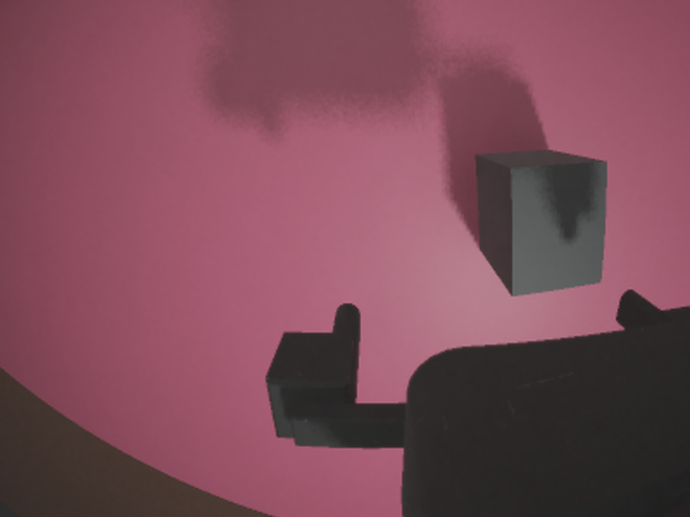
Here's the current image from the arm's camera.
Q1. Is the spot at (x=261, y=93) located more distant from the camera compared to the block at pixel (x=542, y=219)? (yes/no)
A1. yes

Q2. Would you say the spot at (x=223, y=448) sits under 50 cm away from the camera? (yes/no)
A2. yes

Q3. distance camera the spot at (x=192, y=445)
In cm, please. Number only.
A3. 29.7

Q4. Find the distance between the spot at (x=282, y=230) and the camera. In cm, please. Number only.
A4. 22.2

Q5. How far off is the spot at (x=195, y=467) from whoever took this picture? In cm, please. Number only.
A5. 30.9

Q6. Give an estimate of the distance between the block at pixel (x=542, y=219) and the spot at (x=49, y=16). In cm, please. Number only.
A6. 34.1

